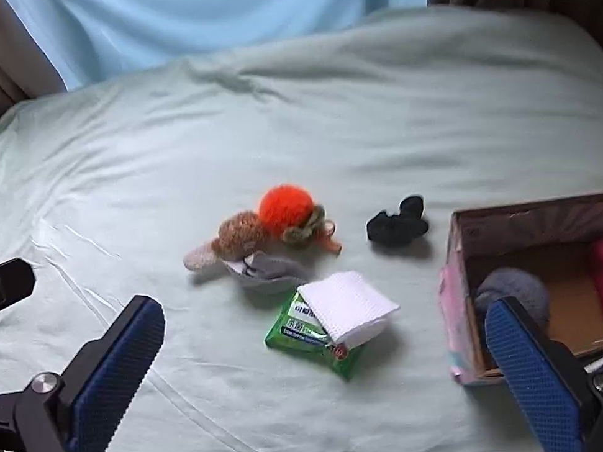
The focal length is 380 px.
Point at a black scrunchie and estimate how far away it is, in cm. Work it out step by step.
Pixel: (397, 229)
Endpoints: (370, 242), (423, 212)
Size in pixels = √((423 − 370)² + (242 − 212)²) = 61 px
Real size ≈ 7.7 cm
Depth = focal length × real size ÷ size in pixels = 380 × 7.7 ÷ 61 = 48.0 cm
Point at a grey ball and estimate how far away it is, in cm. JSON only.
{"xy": [512, 287], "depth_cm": 34.2}
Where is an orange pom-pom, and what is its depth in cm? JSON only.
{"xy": [283, 207], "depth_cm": 47.4}
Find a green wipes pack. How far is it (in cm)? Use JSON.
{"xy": [313, 336], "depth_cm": 39.8}
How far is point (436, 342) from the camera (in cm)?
39.7
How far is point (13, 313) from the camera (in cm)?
49.2
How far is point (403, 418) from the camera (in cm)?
35.2
